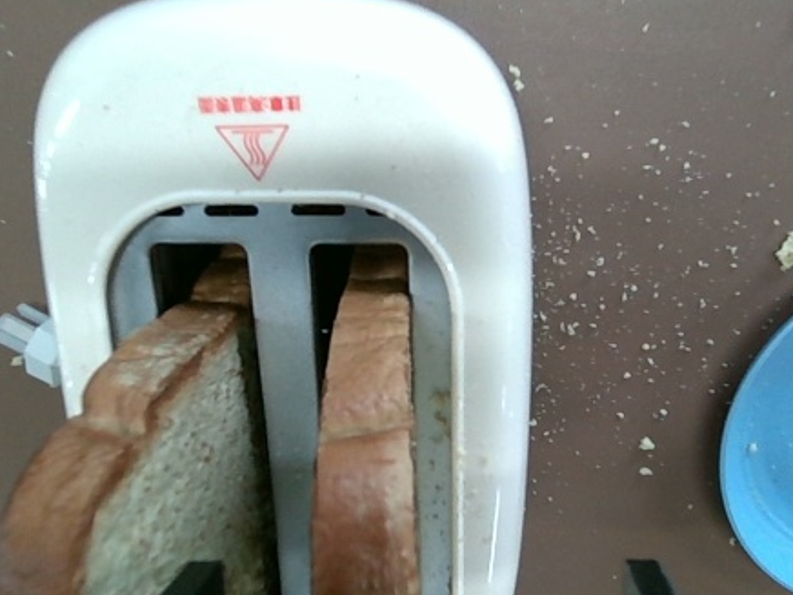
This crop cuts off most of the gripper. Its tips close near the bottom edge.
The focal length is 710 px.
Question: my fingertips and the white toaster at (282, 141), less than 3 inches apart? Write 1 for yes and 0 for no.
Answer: 0

